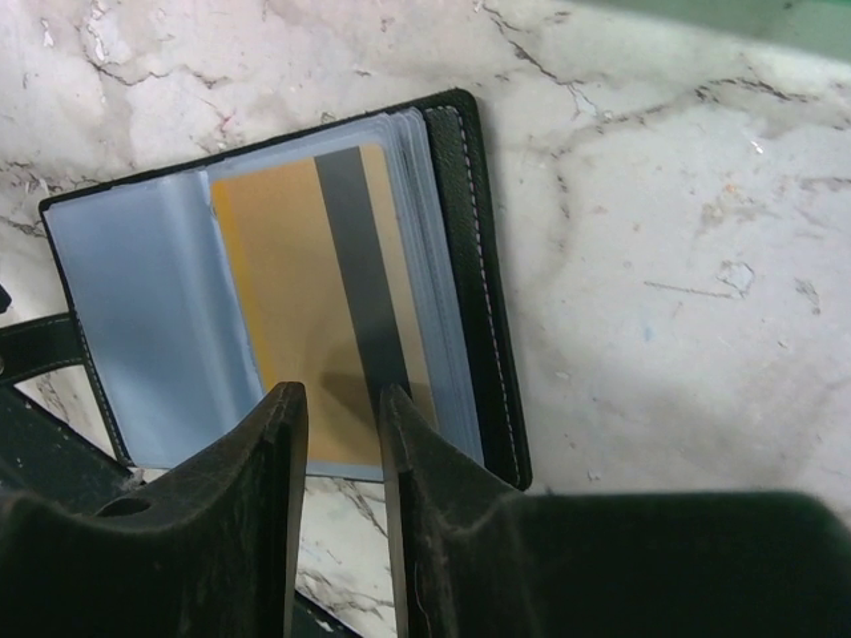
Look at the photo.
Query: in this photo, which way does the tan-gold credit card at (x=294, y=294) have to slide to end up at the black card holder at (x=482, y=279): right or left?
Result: right
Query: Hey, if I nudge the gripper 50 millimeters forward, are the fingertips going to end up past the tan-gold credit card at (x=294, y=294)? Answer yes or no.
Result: yes
